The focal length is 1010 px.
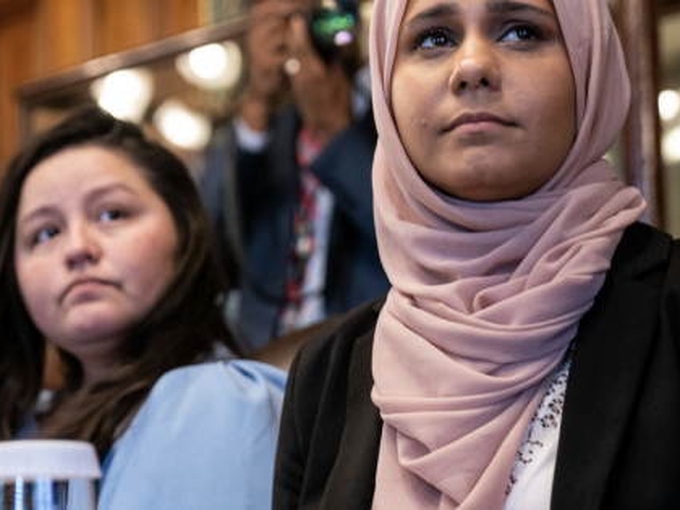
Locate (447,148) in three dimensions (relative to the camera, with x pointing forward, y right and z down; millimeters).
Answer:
(865, 92, -92)

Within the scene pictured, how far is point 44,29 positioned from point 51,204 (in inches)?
53.8

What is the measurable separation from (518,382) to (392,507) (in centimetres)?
15

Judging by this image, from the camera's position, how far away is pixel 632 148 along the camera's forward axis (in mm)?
1551

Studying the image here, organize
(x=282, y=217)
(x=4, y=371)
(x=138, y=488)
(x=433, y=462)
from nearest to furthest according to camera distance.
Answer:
(x=433, y=462) < (x=138, y=488) < (x=4, y=371) < (x=282, y=217)

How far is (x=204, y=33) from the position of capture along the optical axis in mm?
2076

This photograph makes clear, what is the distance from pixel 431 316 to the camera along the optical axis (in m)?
0.87

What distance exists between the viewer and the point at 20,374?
1532mm

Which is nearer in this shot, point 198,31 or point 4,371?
point 4,371

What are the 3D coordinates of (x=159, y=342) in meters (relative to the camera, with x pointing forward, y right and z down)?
(1.36, -0.25, 0.12)

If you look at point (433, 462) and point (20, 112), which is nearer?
point (433, 462)

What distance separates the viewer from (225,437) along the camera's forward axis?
3.89 ft

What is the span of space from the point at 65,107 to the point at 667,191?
1407mm

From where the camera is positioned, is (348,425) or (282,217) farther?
(282,217)

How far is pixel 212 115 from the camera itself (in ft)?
6.61

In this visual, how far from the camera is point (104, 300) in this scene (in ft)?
4.41

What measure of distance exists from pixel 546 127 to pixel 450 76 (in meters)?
0.09

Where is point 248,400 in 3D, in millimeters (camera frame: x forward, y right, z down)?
(1206, -110, 175)

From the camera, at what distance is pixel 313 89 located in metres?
1.71

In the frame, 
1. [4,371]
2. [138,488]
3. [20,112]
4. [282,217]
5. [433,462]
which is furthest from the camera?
[20,112]

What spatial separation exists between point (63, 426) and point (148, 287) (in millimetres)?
217

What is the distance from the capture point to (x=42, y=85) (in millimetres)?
2387

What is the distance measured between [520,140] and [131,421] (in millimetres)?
650
